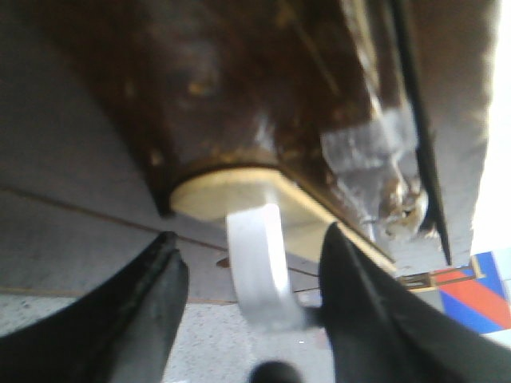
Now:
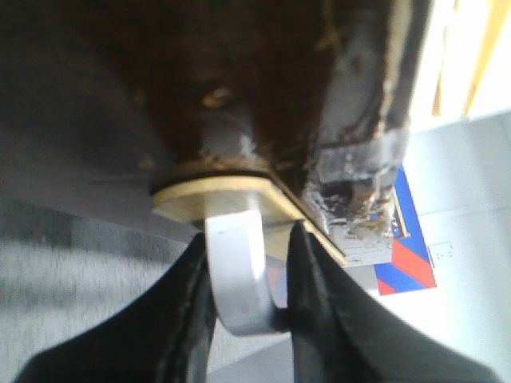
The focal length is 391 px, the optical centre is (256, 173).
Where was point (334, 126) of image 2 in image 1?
moved
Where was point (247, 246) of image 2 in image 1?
moved
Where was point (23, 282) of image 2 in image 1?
out of view
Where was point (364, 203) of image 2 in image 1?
moved
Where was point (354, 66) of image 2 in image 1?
moved
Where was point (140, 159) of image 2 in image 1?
on the gripper
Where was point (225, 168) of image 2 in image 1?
moved
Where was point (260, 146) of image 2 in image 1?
moved
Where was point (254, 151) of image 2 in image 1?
moved
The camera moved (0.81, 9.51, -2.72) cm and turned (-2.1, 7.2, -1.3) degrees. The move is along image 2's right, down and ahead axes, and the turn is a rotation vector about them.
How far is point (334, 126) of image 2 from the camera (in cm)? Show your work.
Match in image 1: it moved, so can't triangulate
Depth ≈ 7.7 cm
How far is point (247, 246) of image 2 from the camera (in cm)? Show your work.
Match in image 1: it moved, so can't triangulate
Depth ≈ 10.2 cm
